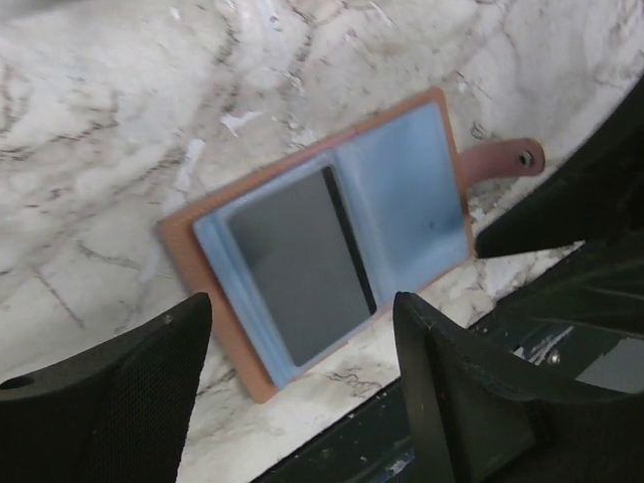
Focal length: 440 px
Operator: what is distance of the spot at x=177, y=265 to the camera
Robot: It's roughly 18.6 cm from the lens.
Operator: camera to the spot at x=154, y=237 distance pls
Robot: I'd say 17.8 cm.
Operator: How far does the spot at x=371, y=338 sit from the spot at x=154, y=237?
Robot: Roughly 13.5 cm in a straight line.
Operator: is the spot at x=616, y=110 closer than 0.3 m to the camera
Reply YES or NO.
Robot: YES
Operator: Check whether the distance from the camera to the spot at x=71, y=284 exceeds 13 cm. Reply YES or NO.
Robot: YES
